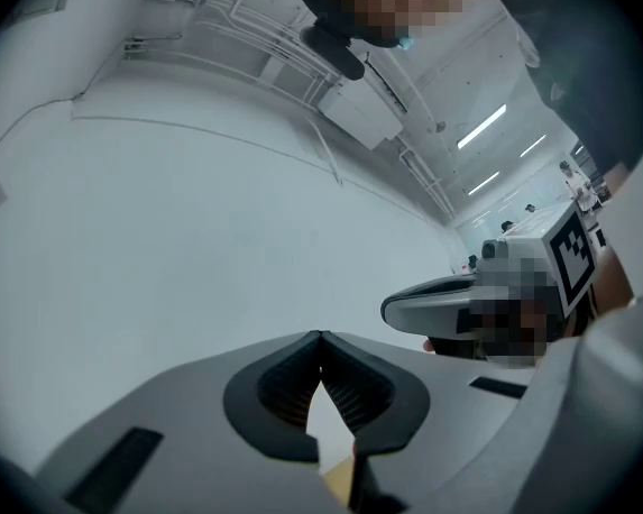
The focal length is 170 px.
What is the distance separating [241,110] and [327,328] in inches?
54.89

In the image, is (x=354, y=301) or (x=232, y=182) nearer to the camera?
(x=232, y=182)

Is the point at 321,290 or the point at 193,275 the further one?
the point at 321,290

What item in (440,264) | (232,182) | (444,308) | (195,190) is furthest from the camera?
(440,264)

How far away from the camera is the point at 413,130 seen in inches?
87.78

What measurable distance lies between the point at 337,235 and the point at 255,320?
56.9cm

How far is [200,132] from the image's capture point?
1.885 ft

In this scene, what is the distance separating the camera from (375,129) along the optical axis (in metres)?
1.58

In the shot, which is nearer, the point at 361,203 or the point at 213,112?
the point at 213,112

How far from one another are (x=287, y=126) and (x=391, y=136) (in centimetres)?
132.3

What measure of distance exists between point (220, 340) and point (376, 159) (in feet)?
9.77

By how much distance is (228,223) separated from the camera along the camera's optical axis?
20.03 inches

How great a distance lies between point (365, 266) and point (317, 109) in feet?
5.48

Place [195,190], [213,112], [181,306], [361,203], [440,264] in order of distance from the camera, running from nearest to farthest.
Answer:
[181,306], [195,190], [213,112], [361,203], [440,264]

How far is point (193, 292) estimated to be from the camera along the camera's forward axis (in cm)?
36.6

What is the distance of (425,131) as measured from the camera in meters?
2.25

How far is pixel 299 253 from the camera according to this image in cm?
64.6

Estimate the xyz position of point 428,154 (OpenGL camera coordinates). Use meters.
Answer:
(2.151, 2.033, -2.753)

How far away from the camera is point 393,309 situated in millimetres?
134

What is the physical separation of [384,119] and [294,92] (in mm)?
993

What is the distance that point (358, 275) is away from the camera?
813mm

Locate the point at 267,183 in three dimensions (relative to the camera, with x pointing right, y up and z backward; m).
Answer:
(-0.243, 0.332, -0.706)

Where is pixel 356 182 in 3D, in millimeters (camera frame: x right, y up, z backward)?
(308, 655, -1398)
